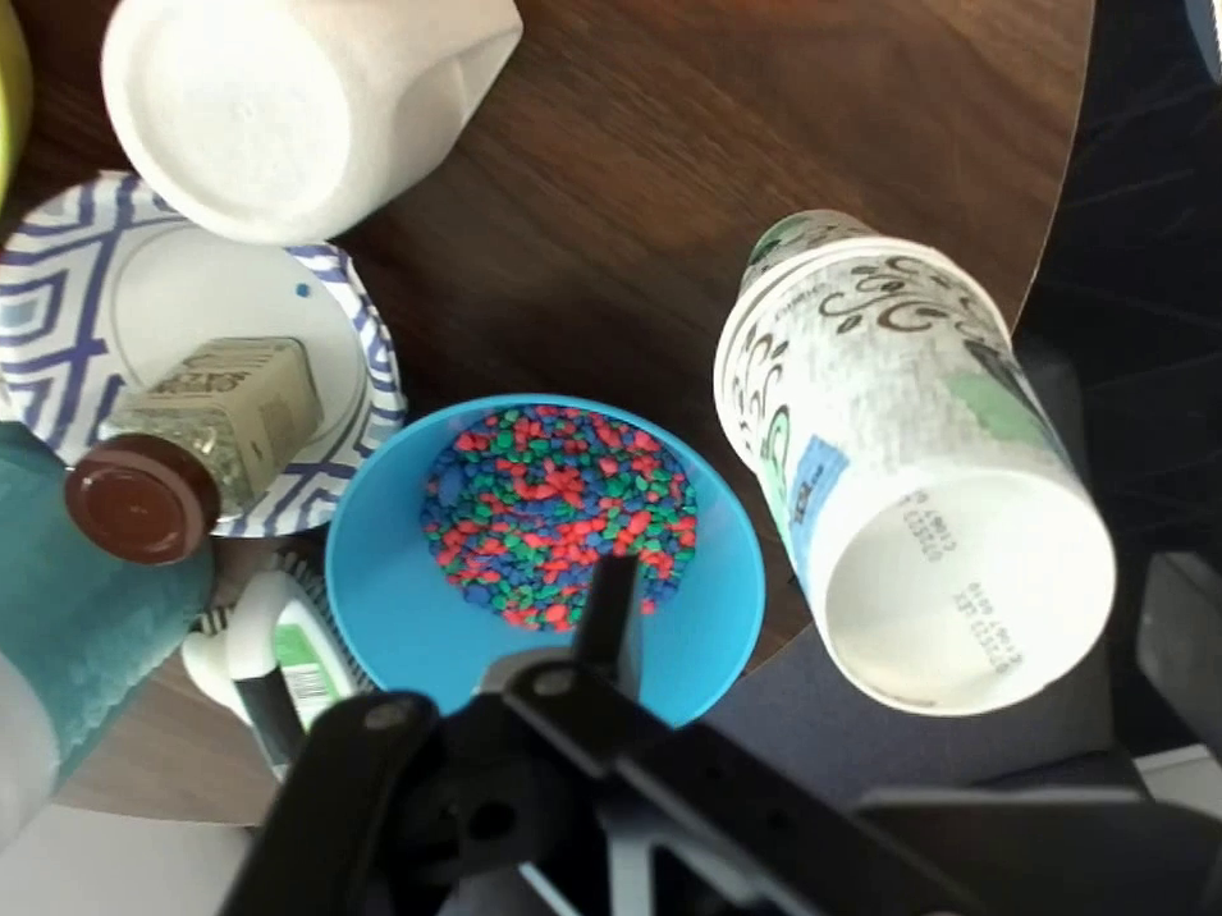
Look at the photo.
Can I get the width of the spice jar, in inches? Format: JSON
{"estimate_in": 2.2}
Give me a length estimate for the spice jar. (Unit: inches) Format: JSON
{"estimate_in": 4.2}
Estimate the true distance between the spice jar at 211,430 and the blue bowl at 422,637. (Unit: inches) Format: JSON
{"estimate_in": 5.2}
